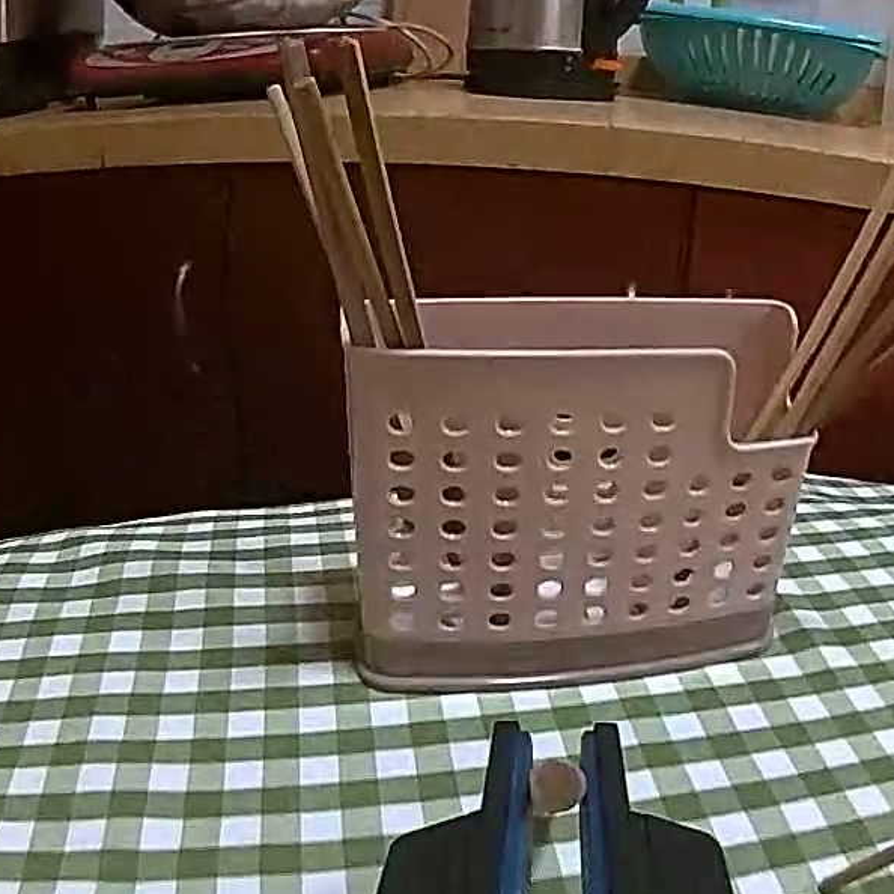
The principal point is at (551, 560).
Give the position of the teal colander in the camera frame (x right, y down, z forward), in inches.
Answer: (7.2, -18.6, 33.4)
